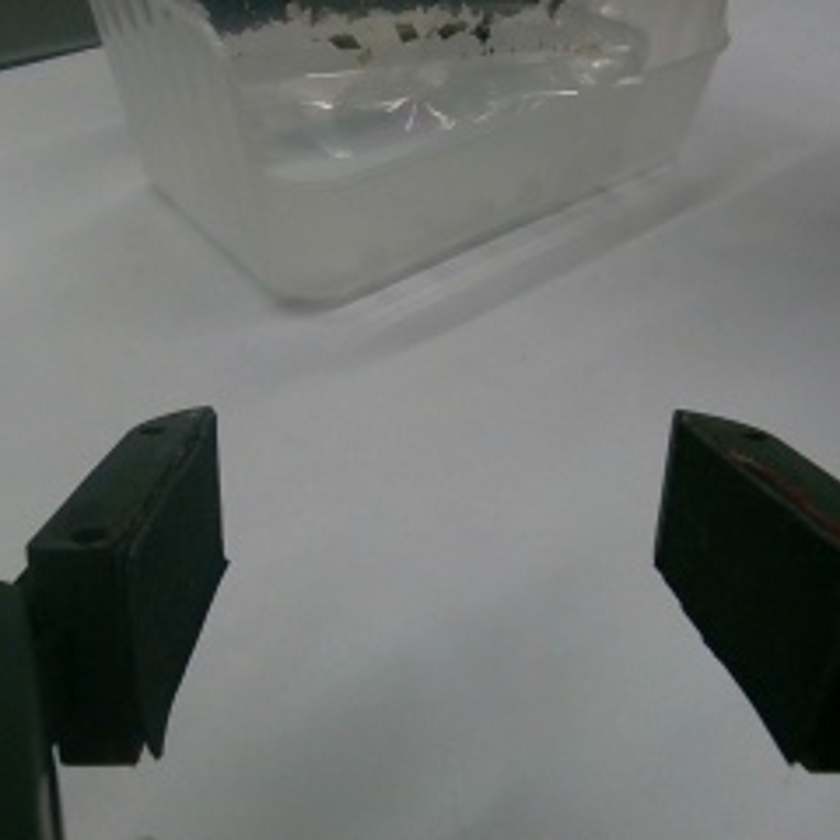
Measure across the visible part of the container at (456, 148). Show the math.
Real span ≈ 22.5 cm
Edge pixels: (141, 150), (673, 150)
Span in pixels = 673 − 141 = 532 px
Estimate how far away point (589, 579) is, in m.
0.190
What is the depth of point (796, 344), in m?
0.255
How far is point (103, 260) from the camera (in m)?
0.284
